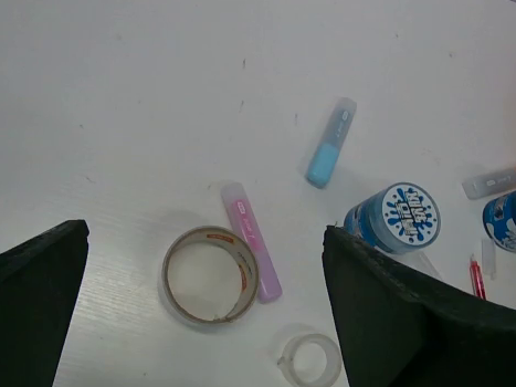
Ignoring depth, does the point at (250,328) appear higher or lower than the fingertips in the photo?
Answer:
Lower
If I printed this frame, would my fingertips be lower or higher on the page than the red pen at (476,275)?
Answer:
Higher
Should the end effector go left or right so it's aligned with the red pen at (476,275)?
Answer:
Right
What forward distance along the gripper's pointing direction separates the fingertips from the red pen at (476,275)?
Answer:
Approx. 14.4 centimeters
